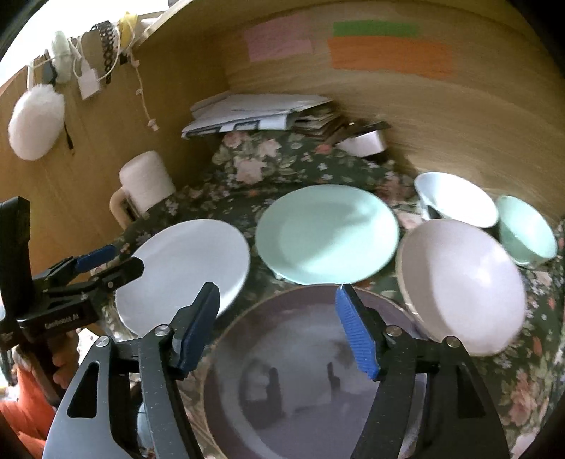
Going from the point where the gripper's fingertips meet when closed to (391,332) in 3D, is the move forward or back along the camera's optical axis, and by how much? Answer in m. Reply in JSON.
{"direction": "back", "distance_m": 0.060}

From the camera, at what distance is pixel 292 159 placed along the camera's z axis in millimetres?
309

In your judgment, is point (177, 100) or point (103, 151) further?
point (177, 100)

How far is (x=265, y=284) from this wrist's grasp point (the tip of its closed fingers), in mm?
116

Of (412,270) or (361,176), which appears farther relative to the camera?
(361,176)

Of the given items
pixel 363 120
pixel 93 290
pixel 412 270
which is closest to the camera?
pixel 93 290

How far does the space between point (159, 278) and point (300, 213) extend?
22.8 cm

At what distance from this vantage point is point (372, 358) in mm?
62

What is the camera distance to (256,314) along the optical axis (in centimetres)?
19.8

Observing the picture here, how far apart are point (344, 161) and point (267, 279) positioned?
19.4cm

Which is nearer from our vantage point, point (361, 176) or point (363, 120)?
point (361, 176)

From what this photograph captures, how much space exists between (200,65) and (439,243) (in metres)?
0.530

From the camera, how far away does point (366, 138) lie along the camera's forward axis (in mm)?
284

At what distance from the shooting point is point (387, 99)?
27.4cm

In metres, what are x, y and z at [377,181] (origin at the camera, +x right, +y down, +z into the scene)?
(0.151, -0.079, 0.296)

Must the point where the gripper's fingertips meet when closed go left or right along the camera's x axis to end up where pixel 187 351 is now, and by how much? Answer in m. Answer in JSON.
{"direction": "left", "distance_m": 0.033}

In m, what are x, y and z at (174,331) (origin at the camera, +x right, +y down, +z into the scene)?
(-0.040, 0.038, 0.072)

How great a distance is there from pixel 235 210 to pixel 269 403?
0.939ft

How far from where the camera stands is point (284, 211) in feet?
1.066

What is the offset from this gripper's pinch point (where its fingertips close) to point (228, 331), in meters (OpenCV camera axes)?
(-0.046, 0.053, 0.055)

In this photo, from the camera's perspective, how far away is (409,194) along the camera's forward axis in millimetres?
305

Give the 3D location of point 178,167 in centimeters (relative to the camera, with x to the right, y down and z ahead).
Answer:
(-19.8, -13.4, 39.4)

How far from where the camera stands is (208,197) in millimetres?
399

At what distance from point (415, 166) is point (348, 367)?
1.118 ft

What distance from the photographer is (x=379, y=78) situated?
256mm

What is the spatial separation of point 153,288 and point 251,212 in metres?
0.191

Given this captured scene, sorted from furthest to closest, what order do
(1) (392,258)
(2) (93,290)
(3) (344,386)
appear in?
(1) (392,258) > (3) (344,386) > (2) (93,290)
